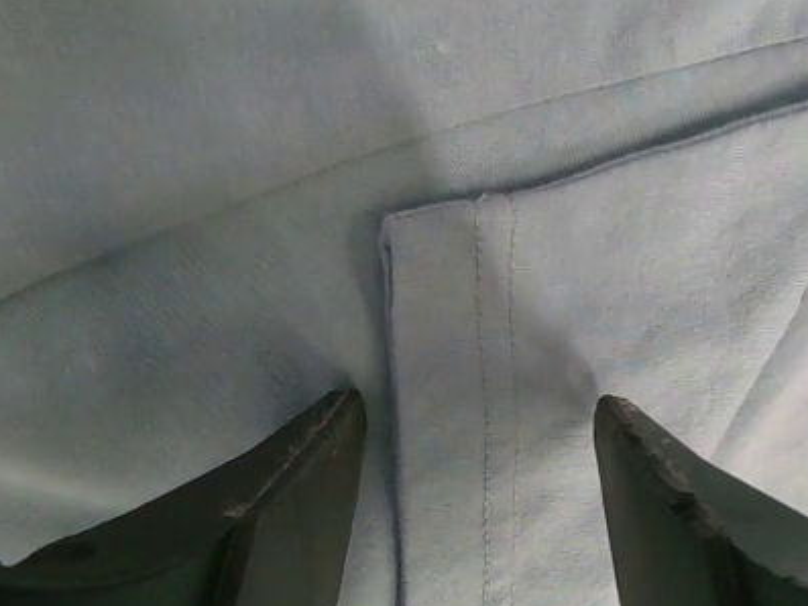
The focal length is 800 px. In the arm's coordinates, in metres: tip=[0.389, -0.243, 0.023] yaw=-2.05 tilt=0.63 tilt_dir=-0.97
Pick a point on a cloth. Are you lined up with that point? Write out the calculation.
Cloth: pixel (153, 57)
Going straight down, the gripper lands at: (466, 405)
Offset right in the picture ≈ -0.049 m
Offset up in the picture ≈ 0.065 m
Picture right, in the arm's axes = (cos(yaw), sin(yaw)) = (cos(-2.05), sin(-2.05)) = (-0.461, -0.887)
Picture up, in the arm's axes = (-sin(yaw), cos(yaw)) = (0.887, -0.461)
Move = offset right × picture right + offset up × picture up = -0.049 × (-0.461, -0.887) + 0.065 × (0.887, -0.461) = (0.080, 0.013) m
Goal = tip + move = (0.389, -0.243) + (0.080, 0.013) = (0.469, -0.230) m
Distance to move = √(0.080² + 0.013²) = 0.081 m
Lined up (within 0.02 m)? 0.081 ≥ 0.02, so no
